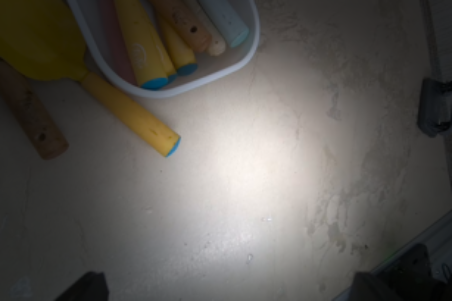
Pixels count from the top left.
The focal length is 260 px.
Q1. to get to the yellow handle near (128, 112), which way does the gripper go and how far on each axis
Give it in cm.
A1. Move the gripper 9.3 cm left, 0.1 cm up and 16.3 cm forward.

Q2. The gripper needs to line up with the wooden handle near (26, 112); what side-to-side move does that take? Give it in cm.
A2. 15.7 cm left, roughly.

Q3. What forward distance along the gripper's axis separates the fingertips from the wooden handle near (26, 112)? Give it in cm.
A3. Still 12.6 cm.

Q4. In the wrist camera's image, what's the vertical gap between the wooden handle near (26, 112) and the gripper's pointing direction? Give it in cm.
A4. Nudge it 1.5 cm up.

